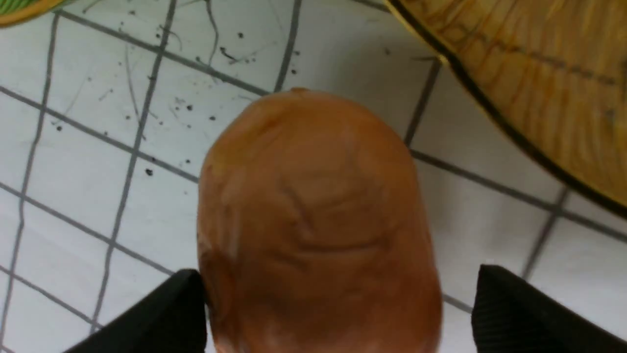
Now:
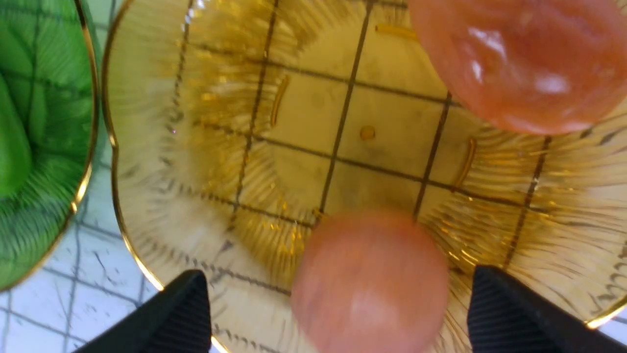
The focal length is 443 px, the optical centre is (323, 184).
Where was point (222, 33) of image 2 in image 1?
out of view
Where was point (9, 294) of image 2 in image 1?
[47, 75]
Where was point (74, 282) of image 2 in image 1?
[159, 56]
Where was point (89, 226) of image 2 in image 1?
out of view
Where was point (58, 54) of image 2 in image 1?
out of view
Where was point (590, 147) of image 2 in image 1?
out of view
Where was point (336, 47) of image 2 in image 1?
out of view
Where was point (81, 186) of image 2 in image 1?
out of view
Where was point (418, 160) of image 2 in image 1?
out of view
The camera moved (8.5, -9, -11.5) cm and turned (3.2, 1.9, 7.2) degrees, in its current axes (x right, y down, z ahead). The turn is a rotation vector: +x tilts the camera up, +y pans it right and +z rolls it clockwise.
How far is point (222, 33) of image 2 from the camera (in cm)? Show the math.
Match in image 1: out of view, so can't triangulate
Depth ≈ 22.7 cm
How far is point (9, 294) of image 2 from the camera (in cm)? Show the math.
Match in image 1: (47, 75)
Lens distortion: small
Corrected for the turn = (47, 75) rotated by (-3.2, -1.9, -7.2) degrees = (19, 135)
Shift in y = 135 − 294 = -159 px
Pixels from centre = 135 − 184 = -49 px
Depth = (focal length × move down − pixels from centre × move ahead) / shift = (443 × (-9) − (-49) × (-11.5)) / (-159) = (-3987 − 563.5) / (-159) = -4550.5 / (-159) = 28.6 cm
